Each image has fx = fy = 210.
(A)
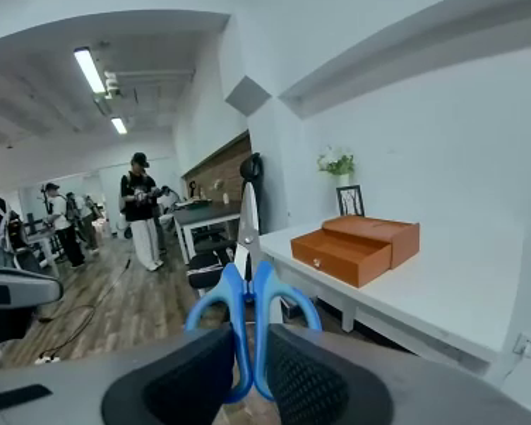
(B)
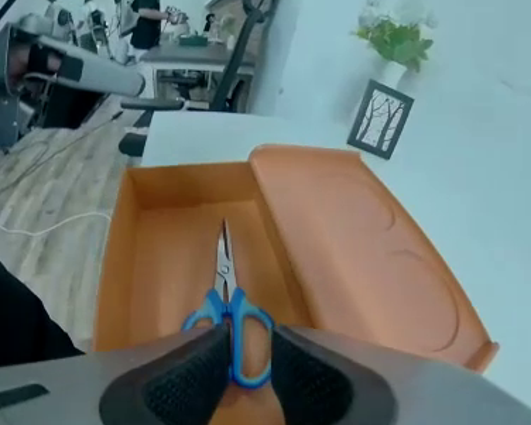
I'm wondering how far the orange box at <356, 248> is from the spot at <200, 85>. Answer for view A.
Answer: 3.58 metres
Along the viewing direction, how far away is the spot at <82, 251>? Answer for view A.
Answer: 3.81 metres
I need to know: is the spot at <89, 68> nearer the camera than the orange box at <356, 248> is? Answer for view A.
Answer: No
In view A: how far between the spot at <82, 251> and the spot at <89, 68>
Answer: 3.78 metres
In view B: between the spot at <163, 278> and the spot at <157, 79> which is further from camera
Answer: The spot at <157, 79>
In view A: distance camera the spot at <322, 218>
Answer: 1.43 metres
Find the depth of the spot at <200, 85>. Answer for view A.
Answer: 3.11 metres
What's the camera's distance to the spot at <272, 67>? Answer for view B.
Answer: 0.86 metres
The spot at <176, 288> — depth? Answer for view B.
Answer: 0.17 metres
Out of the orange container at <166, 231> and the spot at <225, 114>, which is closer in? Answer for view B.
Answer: The orange container at <166, 231>
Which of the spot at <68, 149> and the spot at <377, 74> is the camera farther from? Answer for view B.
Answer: The spot at <68, 149>
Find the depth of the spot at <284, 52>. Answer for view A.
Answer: 1.15 metres
